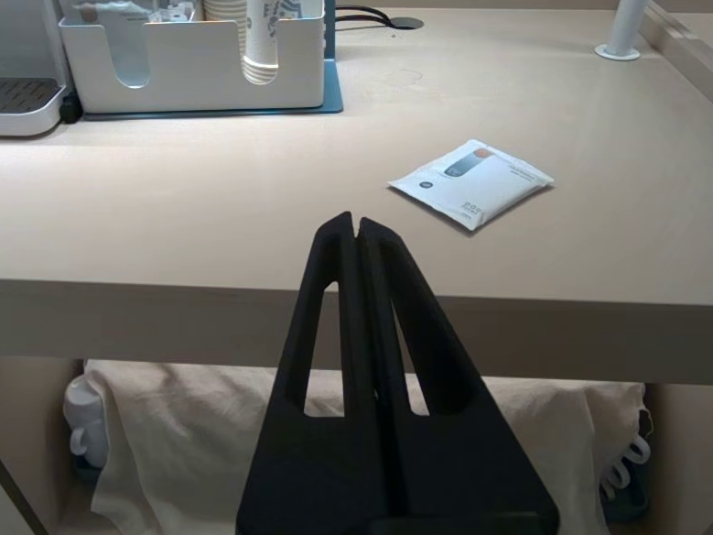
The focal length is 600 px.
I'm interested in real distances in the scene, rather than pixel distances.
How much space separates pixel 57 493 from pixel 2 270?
1.489 feet

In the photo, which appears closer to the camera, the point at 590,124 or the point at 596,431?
the point at 590,124

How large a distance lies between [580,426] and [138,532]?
0.585 meters

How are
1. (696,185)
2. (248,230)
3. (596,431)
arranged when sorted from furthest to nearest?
(596,431)
(696,185)
(248,230)

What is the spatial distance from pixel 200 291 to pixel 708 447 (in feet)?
1.965

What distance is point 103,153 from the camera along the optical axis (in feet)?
1.929

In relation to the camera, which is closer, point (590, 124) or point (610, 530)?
point (590, 124)

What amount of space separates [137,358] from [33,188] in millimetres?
196

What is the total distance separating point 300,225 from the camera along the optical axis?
50.6 cm

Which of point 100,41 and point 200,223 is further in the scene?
point 100,41

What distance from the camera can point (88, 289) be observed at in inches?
17.56

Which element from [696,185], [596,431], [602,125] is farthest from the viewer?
[596,431]

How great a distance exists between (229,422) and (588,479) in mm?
454

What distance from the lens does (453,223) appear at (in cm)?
51.7

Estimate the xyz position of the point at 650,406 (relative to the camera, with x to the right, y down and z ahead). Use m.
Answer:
(0.377, 0.179, 0.806)

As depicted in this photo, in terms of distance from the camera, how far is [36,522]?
722 millimetres

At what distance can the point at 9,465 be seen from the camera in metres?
0.651

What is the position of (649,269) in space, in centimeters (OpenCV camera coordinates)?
(22.5, 0.1, 48.1)

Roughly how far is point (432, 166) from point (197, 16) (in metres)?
0.312

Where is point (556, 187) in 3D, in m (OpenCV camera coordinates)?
(0.182, -0.074, 0.566)

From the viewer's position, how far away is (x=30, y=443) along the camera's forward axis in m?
0.695

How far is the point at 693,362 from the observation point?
50.2 cm

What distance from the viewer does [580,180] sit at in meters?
0.578
